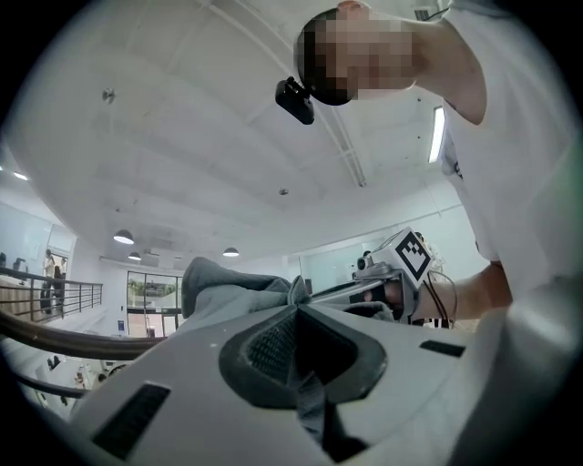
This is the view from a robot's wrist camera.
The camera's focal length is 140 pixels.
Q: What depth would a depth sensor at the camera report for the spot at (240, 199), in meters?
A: 3.68 m
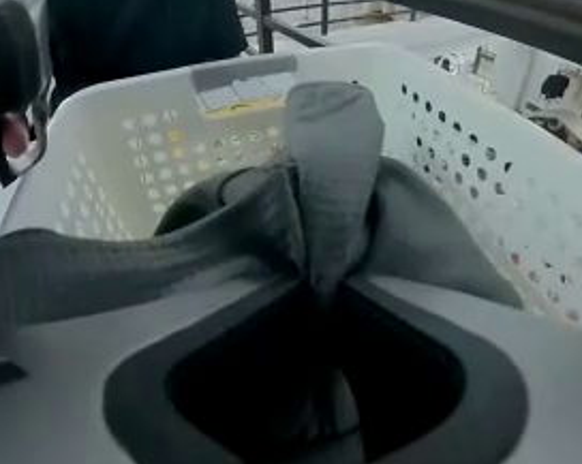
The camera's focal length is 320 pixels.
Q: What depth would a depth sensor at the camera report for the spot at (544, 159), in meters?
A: 0.14 m
